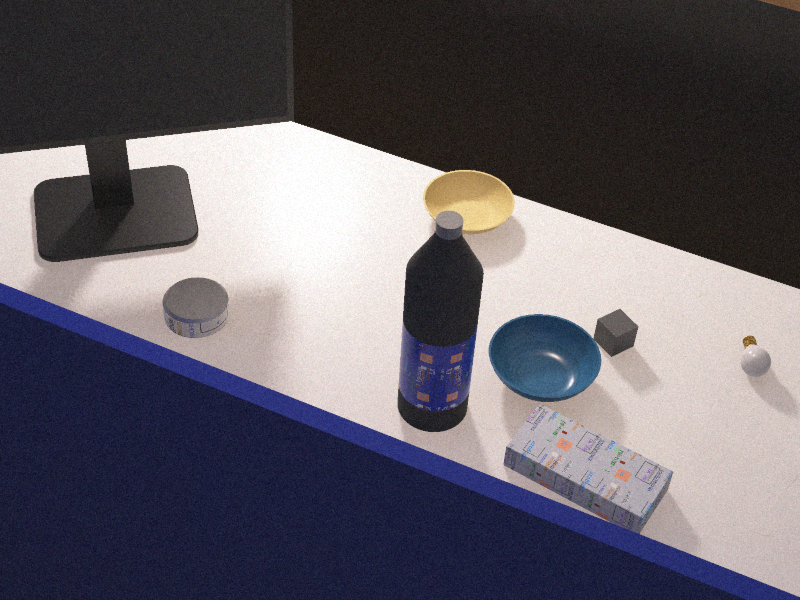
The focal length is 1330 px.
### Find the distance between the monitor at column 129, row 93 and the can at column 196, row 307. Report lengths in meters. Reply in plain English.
My estimate is 0.30 metres.

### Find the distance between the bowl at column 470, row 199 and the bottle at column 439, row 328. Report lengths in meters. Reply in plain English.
My estimate is 0.47 metres.

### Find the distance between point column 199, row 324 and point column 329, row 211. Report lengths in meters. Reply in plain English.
My estimate is 0.30 metres.

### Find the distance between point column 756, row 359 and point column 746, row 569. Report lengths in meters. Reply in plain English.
My estimate is 0.30 metres.

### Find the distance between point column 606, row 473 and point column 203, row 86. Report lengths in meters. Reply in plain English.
My estimate is 0.73 metres.

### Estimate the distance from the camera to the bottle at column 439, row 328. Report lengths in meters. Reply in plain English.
Its depth is about 1.50 metres.

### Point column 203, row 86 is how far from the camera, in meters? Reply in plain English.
1.76 metres.

